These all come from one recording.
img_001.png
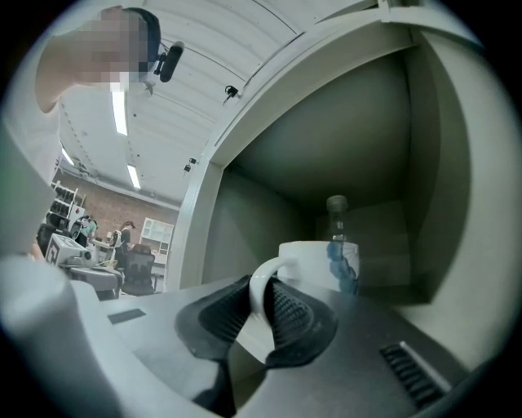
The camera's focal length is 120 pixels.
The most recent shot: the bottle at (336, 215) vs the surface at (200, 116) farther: The surface at (200, 116)
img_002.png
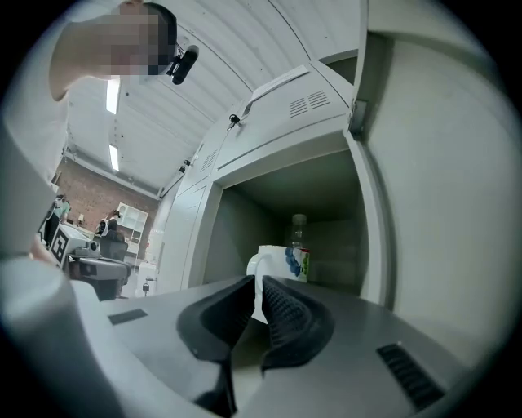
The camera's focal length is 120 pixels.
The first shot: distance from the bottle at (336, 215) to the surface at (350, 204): 150 millimetres
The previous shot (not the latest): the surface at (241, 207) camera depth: 224 millimetres
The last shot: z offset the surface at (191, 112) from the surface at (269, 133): 1161 millimetres
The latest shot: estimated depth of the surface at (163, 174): 2806 millimetres
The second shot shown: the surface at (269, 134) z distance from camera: 185 millimetres
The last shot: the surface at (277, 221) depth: 498 millimetres
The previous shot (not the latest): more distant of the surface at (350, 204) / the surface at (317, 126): The surface at (350, 204)
